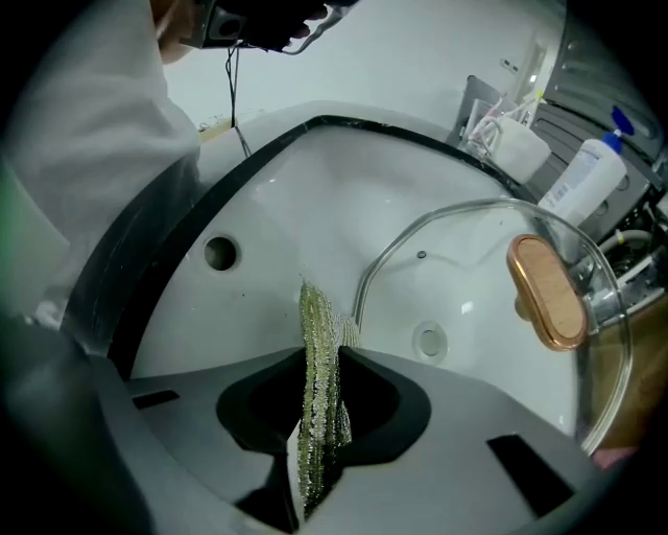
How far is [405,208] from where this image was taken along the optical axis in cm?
21.0

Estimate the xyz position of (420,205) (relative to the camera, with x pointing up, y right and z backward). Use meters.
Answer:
(0.092, 0.131, -0.208)

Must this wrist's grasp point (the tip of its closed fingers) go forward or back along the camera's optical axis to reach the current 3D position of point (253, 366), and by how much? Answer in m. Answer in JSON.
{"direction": "back", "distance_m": 0.038}

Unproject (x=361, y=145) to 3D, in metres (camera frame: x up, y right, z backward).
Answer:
(0.173, 0.043, -0.190)

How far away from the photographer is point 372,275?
0.19 m

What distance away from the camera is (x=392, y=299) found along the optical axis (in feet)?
0.64

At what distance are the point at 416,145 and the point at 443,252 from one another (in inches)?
6.34

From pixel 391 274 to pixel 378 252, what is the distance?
34mm

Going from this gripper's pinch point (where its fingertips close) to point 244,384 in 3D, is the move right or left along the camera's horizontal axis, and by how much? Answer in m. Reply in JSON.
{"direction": "left", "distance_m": 0.029}

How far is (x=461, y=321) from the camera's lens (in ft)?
0.64

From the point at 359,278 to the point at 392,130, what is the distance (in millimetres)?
209

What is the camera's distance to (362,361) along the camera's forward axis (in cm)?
8.0

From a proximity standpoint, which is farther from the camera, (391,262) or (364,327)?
(391,262)

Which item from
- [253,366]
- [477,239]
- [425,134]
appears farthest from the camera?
[477,239]

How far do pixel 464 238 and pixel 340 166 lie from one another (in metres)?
0.22

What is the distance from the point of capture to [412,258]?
0.693ft

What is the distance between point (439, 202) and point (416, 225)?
70 millimetres

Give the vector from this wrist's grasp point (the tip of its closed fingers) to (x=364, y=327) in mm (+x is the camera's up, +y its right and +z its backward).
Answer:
(-18, 46, -70)

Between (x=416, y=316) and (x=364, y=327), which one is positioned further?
(x=416, y=316)

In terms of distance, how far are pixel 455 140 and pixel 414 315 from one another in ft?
1.04

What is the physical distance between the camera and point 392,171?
202 millimetres

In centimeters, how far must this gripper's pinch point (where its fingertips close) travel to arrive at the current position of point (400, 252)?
15.6

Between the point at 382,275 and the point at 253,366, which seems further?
the point at 382,275

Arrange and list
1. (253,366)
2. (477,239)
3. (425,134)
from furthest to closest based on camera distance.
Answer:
(477,239) → (425,134) → (253,366)

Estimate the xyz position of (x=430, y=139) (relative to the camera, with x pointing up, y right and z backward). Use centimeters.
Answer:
(17.9, 13.9, -16.4)

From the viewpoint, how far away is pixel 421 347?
18.8 cm

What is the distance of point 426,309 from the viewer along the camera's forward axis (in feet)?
0.66
